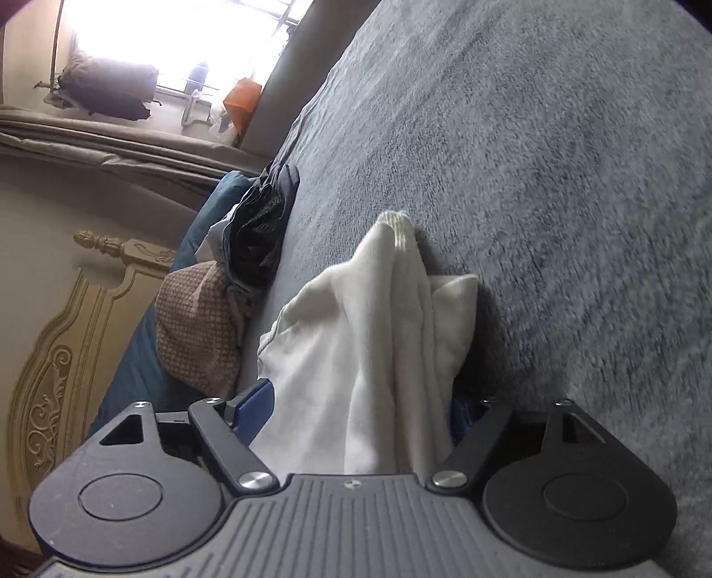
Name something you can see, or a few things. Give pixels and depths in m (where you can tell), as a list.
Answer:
- garment (378,334): 0.111 m
- bed (556,177): 0.110 m
- window (177,40)

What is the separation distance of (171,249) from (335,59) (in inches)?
45.04

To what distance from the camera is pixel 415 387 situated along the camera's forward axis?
4.02 inches

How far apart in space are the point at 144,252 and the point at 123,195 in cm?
44.8

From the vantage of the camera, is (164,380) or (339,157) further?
(164,380)

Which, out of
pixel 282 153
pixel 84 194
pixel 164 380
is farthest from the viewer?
pixel 84 194

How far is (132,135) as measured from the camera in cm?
121.5

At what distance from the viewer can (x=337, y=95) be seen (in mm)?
488

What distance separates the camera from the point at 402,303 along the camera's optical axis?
11.8 centimetres

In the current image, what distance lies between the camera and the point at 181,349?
2.142 feet

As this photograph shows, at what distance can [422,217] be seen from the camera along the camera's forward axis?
190 mm

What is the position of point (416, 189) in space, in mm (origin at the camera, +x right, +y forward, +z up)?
(41, 201, 75)

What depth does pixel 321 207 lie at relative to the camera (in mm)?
367

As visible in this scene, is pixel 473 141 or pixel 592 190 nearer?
pixel 592 190

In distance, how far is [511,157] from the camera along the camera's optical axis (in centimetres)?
13.4

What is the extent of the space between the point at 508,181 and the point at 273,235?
41.7cm

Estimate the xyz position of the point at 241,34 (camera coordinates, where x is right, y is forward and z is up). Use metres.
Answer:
(-0.699, 1.456, 1.697)
